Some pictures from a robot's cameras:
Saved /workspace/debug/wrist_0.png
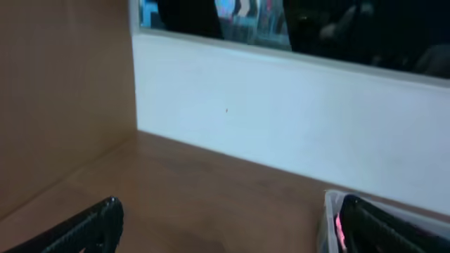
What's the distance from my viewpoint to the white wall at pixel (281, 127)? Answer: about 28.5 inches
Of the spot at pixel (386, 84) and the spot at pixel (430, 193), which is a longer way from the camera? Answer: the spot at pixel (430, 193)
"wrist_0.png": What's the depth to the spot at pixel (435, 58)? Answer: about 23.0 inches
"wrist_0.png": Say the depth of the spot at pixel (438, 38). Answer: about 22.3 inches
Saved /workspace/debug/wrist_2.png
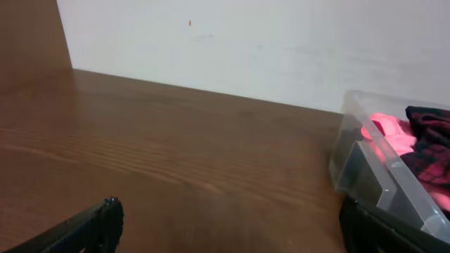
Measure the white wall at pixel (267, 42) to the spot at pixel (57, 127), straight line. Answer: about 18.7 inches
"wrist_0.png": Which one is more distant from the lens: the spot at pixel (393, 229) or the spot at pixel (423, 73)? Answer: the spot at pixel (423, 73)
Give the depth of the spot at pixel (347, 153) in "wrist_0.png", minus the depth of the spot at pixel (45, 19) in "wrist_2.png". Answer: 5.7 inches
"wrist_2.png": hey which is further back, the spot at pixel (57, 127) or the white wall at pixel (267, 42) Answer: the white wall at pixel (267, 42)
